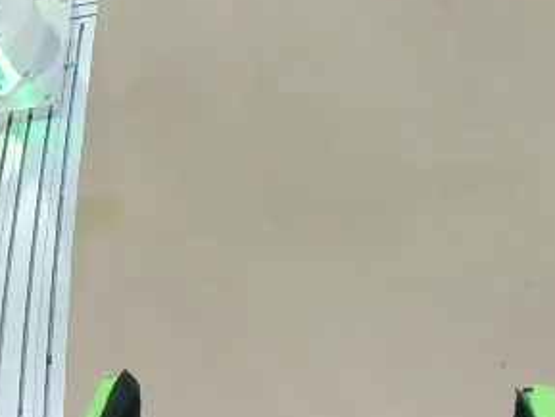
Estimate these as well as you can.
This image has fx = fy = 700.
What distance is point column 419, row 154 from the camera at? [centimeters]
~64.4 cm

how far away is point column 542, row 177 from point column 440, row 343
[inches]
~7.8 in

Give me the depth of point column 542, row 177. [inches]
~24.3 in

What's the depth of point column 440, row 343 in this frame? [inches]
~21.2 in

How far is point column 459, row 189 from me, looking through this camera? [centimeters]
~61.8 cm

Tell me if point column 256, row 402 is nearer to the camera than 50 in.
yes

